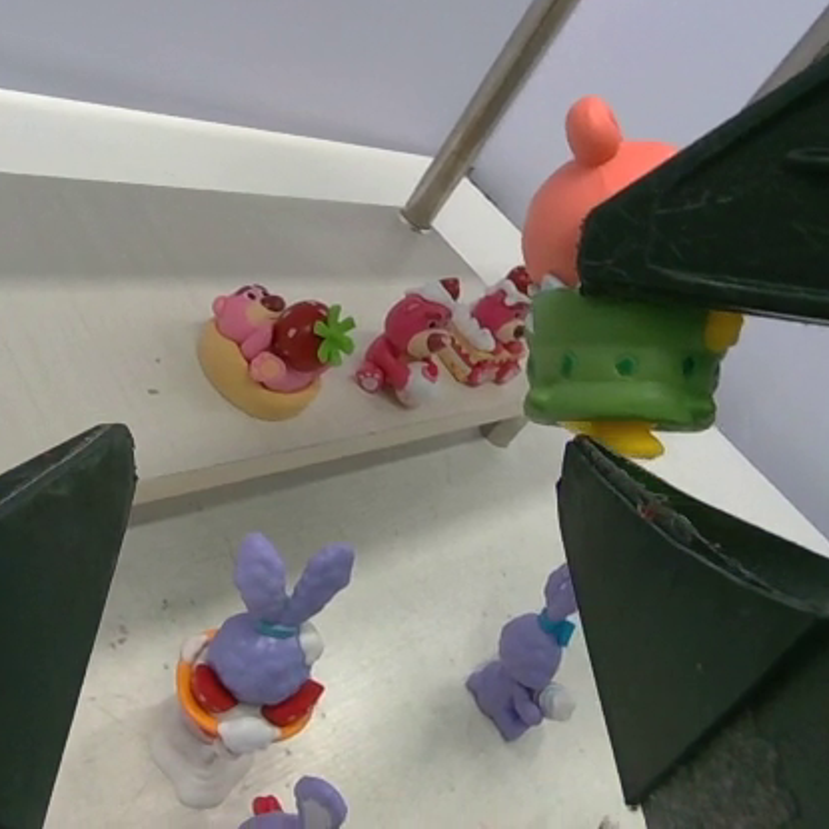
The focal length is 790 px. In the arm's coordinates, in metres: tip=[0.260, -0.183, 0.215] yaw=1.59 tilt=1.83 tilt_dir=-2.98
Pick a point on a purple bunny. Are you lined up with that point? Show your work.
Purple bunny: at (514, 690)
Spot straight below the gripper: (116, 781)
Offset right in the picture: about 0.176 m
Offset up in the picture: about 0.106 m
Picture right, in the arm's axes = (cos(yaw), sin(yaw)) = (cos(1.59), sin(1.59)) = (-0.019, 1.000)
Picture up, in the arm's axes = (-sin(yaw), cos(yaw)) = (-1.000, -0.019)
Move = offset right * picture right + offset up * picture up = 0.176 * (-0.019, 1.000) + 0.106 * (-1.000, -0.019) = (-0.109, 0.174) m
Goal = tip + move = (0.260, -0.183) + (-0.109, 0.174) = (0.151, -0.009) m
Length of the move = sqrt((-0.109)^2 + 0.174^2) = 0.205 m
Lined up (within 0.02 m)? 0.205 >= 0.02, so no
